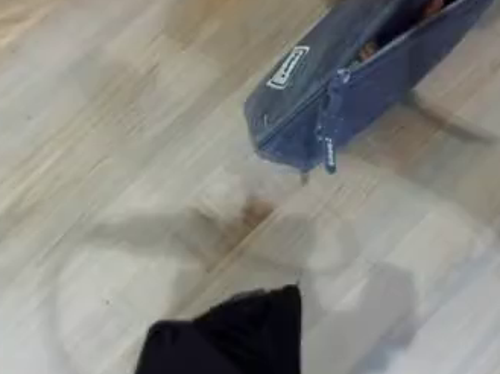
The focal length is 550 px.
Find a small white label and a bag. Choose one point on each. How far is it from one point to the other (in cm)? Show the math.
Small white label: pixel (278, 81), depth ≈ 40.7 cm
Bag: pixel (332, 85), depth ≈ 36.0 cm
Offset in the image plane ≈ 4.1 cm
Depth offset = 40.7 − 36.0 = 4.7 cm
Distance = √(offset in the image plane² + depth offset²) = √(4.1² + 4.7²) = 6.2 cm
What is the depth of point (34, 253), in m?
0.418
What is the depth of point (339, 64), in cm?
36.1
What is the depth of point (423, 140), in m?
0.470
